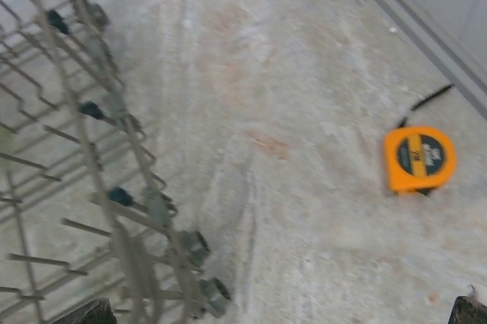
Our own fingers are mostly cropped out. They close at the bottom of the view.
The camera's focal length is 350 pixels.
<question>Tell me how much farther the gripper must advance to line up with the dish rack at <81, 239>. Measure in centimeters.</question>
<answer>~22.1 cm.</answer>
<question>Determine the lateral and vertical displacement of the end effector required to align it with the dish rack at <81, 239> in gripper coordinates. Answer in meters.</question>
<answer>Left 0.202 m, then down 0.124 m.</answer>
